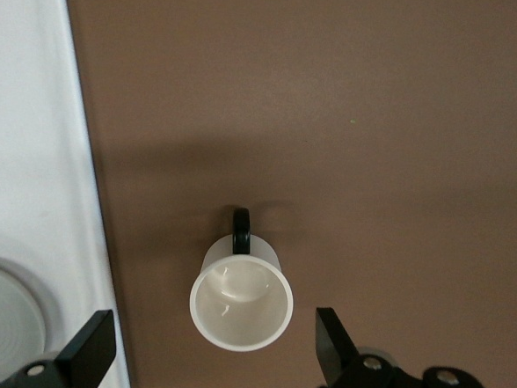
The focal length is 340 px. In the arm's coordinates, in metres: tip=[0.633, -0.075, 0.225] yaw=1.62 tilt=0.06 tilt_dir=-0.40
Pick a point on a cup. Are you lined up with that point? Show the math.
Cup: pixel (240, 303)
Where the gripper would land: (230, 216)
Error right in the image ≈ 0.009 m
Error up in the image ≈ -0.112 m
Image right, in the arm's axes = (cos(yaw), sin(yaw)) = (cos(1.62), sin(1.62)) = (-0.049, 0.999)
Image up, in the arm's axes = (-sin(yaw), cos(yaw)) = (-0.999, -0.049)
Move = error right × image right + error up × image up = 0.009 × (-0.049, 0.999) + (-0.112) × (-0.999, -0.049) = (0.111, 0.014) m
New position = tip + move = (0.633, -0.075) + (0.111, 0.014) = (0.744, -0.061) m
Length of the move = √(0.111² + 0.014²) = 0.112 m
Lined up (within 0.02 m)? 0.112 ≥ 0.02, so no
